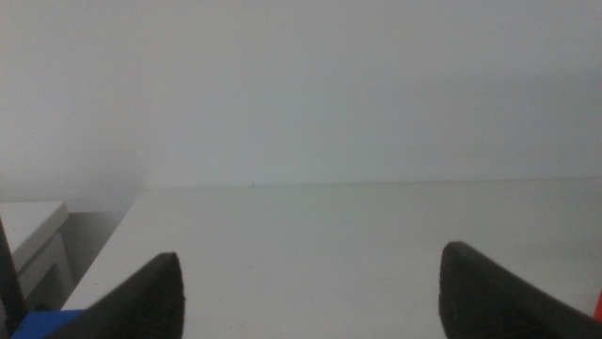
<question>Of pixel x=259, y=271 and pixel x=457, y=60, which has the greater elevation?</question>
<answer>Pixel x=457, y=60.</answer>
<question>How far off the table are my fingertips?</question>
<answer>20.5 centimeters.</answer>
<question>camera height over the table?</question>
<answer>28.0 centimeters.</answer>
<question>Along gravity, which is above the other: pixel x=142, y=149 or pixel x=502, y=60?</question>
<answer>Pixel x=502, y=60.</answer>
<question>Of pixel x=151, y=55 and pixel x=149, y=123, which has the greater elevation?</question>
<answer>Pixel x=151, y=55.</answer>
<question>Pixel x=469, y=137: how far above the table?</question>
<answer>7.1 centimeters.</answer>
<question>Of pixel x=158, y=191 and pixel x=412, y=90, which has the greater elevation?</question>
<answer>Pixel x=412, y=90.</answer>
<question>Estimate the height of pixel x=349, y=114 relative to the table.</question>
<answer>11.3 centimeters.</answer>
